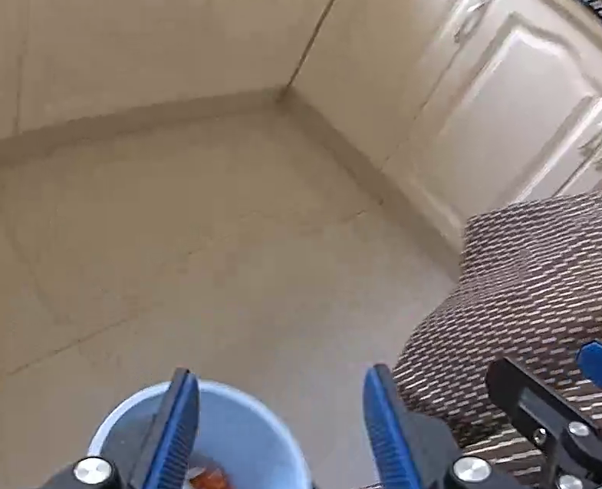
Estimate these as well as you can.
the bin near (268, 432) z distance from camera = 52.4 centimetres
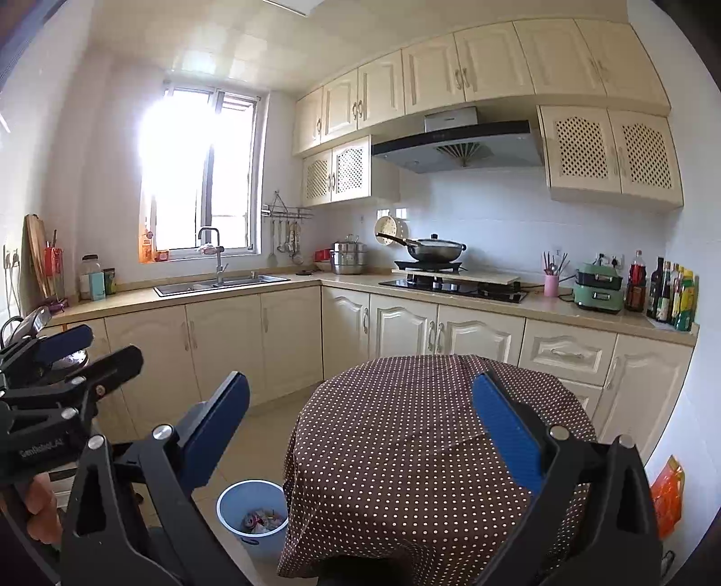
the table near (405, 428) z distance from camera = 42.7 centimetres
